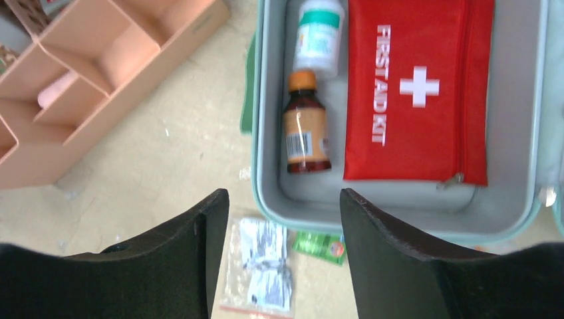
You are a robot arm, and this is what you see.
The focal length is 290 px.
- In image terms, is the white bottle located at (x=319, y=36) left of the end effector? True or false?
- false
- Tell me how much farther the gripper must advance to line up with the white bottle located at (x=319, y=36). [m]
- Estimated 0.18 m.
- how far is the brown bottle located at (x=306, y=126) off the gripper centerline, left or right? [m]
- It's 0.02 m right.
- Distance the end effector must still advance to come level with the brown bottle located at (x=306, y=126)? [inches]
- Still 5 in.
